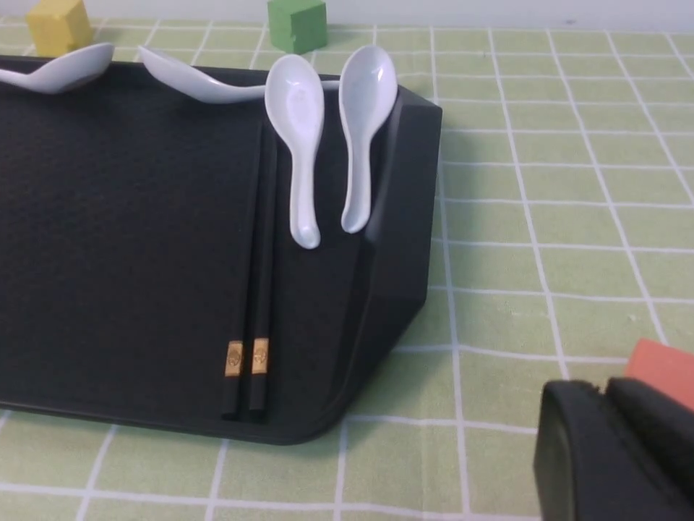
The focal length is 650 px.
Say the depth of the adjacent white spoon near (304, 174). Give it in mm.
Approximately 385 mm

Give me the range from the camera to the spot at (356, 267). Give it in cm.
Approximately 34.1 cm

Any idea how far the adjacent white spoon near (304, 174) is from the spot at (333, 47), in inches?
Approximately 8.1 in

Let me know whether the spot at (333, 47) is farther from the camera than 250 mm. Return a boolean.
True

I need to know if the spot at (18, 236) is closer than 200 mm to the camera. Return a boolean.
False

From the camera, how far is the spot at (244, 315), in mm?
Approximately 315 mm

